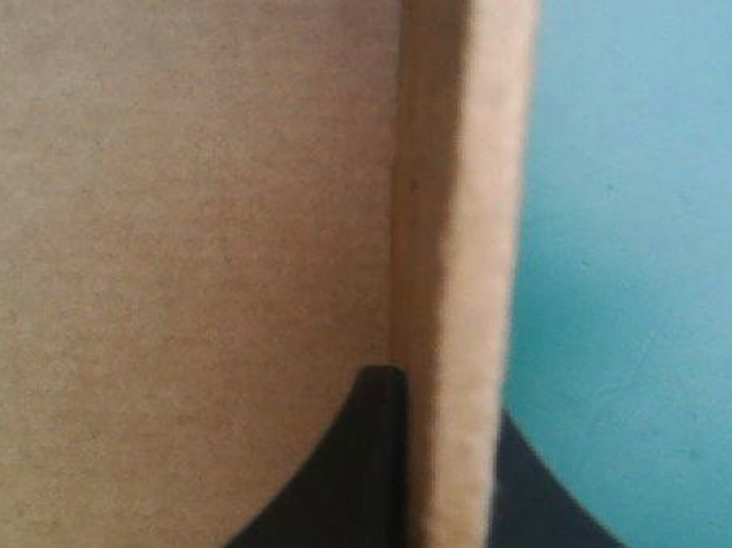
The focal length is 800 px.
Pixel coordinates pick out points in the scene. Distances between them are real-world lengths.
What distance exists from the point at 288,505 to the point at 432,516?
0.020 m

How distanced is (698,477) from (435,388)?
13.0cm

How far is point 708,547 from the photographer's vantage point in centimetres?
17.6

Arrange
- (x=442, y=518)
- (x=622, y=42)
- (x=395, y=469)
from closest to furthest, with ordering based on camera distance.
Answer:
1. (x=442, y=518)
2. (x=395, y=469)
3. (x=622, y=42)

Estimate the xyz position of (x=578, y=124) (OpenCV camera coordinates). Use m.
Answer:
(0.044, -0.031, 0.163)

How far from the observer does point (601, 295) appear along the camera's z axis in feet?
0.553

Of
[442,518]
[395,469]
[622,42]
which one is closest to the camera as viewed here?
[442,518]

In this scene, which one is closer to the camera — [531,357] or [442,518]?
[442,518]

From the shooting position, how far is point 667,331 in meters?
0.168

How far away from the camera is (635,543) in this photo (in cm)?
17.8

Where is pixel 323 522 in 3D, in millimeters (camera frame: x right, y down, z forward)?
(-4, 24, 80)

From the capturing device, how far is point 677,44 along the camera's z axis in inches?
6.25

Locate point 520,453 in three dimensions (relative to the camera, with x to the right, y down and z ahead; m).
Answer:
(0.018, 0.021, 0.094)

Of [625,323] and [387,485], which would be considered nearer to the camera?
[387,485]

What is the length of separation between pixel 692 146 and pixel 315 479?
11.4 centimetres

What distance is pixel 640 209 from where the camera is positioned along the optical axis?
164mm

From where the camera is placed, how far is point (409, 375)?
102 millimetres

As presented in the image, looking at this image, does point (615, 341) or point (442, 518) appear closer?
point (442, 518)

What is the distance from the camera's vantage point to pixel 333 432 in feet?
0.325

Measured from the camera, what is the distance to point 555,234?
16.7cm

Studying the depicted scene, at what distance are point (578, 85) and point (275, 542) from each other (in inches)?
4.65

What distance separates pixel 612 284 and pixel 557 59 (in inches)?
1.92

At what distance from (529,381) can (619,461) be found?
0.085 ft
